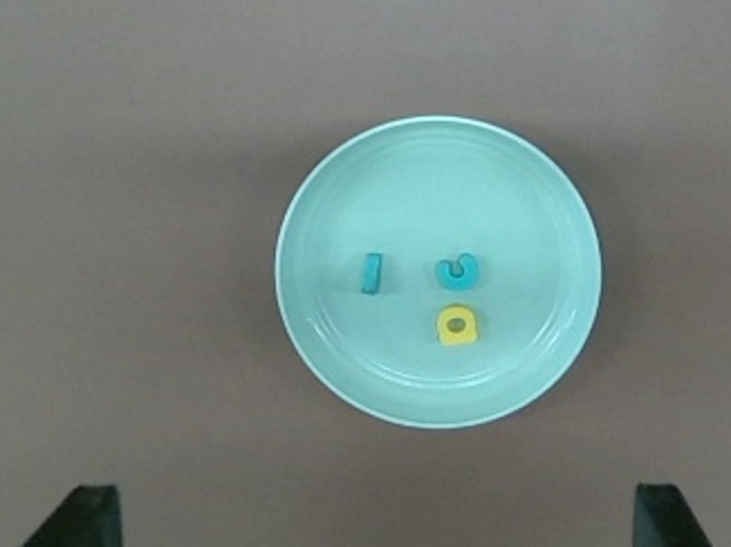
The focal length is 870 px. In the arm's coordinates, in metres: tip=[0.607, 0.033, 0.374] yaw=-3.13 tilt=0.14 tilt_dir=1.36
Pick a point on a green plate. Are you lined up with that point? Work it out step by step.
Green plate: pixel (341, 207)
Spot straight below the gripper: (436, 143)
Offset right in the image ≈ -0.059 m
Offset up in the image ≈ -0.039 m
Image right, in the arm's axes = (cos(yaw), sin(yaw)) = (cos(-3.13), sin(-3.13)) = (-1.000, -0.012)
Image up, in the arm's axes = (-sin(yaw), cos(yaw)) = (0.012, -1.000)
Move = offset right × image right + offset up × image up = -0.059 × (-1.000, -0.012) + (-0.039) × (0.012, -1.000) = (0.059, 0.040) m
Target = tip + move = (0.607, 0.033) + (0.059, 0.040) = (0.666, 0.073) m
Length of the move = √(0.059² + 0.040²) = 0.071 m
Lined up (within 0.02 m)? 0.071 ≥ 0.02, so no
